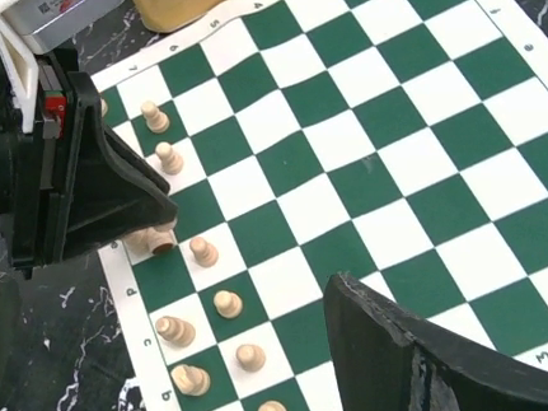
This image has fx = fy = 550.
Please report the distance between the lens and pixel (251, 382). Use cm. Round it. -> 34 cm
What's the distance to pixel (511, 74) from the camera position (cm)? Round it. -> 38 cm
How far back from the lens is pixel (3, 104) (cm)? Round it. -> 22 cm
